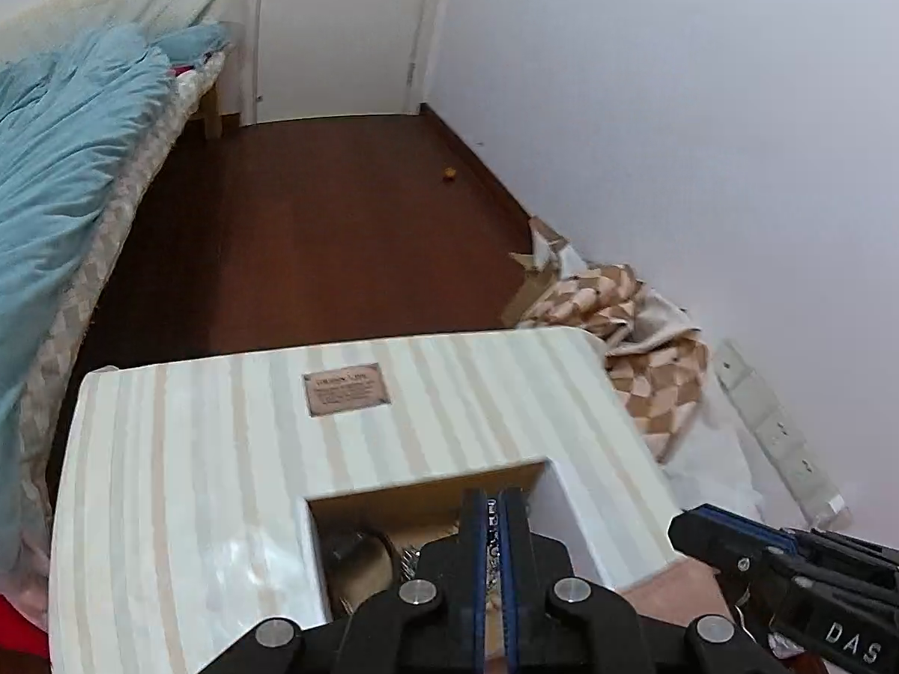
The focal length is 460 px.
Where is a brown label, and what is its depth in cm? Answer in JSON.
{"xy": [357, 386], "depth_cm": 41.7}
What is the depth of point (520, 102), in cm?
135.2
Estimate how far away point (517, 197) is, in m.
1.506
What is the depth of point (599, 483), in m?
0.404
